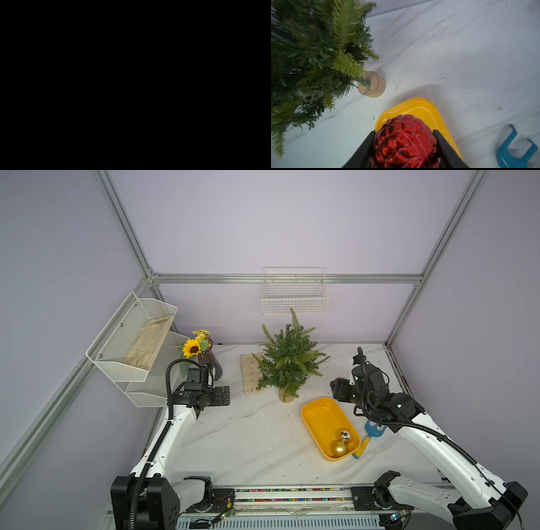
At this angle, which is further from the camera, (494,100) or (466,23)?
(466,23)

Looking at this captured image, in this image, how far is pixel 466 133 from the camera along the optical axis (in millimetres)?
238

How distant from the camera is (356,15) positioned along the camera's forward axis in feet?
0.368

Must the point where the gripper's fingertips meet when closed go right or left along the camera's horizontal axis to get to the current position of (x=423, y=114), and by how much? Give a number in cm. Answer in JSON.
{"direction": "right", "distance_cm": 5.7}

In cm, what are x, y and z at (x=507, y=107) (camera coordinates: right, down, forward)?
(25.5, 5.6, 23.1)

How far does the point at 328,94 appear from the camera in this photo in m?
0.136

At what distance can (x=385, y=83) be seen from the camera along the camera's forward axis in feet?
1.118

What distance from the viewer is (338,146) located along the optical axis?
1.043 ft

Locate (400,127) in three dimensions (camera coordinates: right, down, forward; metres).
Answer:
(-0.003, 0.032, 0.071)

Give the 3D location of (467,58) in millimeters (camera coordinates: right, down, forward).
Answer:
(196, -70, 291)

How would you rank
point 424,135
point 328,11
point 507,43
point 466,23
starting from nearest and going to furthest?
1. point 424,135
2. point 328,11
3. point 507,43
4. point 466,23

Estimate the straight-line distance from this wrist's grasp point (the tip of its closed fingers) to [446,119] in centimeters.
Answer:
20.5

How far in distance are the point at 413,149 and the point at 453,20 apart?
1.359 feet

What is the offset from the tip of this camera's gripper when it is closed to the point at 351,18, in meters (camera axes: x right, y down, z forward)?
(-0.060, -0.119, 0.013)

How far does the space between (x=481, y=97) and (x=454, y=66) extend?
10.7cm

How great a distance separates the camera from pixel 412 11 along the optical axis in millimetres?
409

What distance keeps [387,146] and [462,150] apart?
0.833 ft

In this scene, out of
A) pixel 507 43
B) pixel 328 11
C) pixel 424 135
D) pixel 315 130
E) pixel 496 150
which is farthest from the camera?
pixel 315 130

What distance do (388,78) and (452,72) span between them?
0.214 meters

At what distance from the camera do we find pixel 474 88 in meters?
0.263

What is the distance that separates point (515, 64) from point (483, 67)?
0.244 feet

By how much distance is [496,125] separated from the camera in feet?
0.744

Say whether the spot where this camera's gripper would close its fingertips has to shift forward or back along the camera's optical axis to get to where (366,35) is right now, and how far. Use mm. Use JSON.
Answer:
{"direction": "forward", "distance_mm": 36}

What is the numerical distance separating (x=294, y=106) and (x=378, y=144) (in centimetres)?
13.5

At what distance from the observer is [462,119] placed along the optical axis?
248 mm

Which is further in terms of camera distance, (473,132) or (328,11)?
(473,132)
